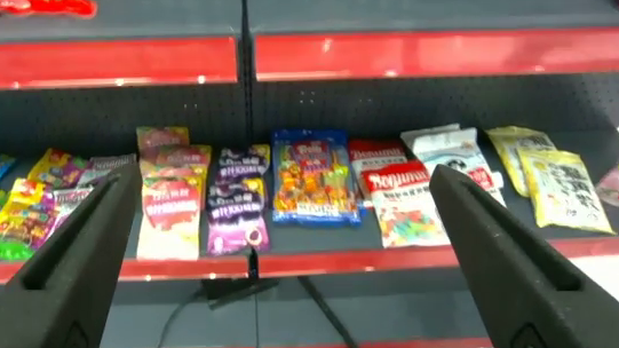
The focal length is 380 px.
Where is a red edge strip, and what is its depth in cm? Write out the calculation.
Position in the image: (524, 50)
Edge pixels: (440, 33), (441, 76)
Apparent size = sqrt((441 - 440)^2 + (76 - 33)^2) = 43 px
Real size ≈ 4.1 cm
Depth = focal length * real size / apparent size = 380 * 4.1 / 43 = 36.2 cm
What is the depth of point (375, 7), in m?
0.39
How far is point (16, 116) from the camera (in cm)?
80.0
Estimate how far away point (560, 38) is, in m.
0.36
